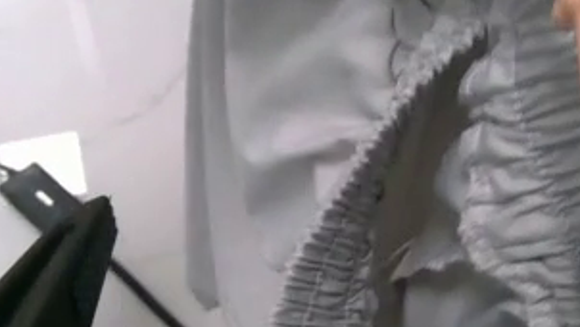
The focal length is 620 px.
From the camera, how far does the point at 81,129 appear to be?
1.428 metres

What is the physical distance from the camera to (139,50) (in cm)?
157.7

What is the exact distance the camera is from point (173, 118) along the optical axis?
147.2cm

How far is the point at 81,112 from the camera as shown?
1455 millimetres

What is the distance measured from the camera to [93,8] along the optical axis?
1635 millimetres

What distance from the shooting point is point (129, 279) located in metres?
1.241

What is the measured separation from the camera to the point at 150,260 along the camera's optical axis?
127.4 centimetres

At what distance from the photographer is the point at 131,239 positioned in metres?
1.288

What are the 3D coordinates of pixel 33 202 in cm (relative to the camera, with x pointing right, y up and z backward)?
(-52.6, -8.2, -127.8)

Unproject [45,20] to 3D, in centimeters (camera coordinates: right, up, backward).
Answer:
(-61.0, 35.3, -159.6)

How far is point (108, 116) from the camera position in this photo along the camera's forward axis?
57.37 inches
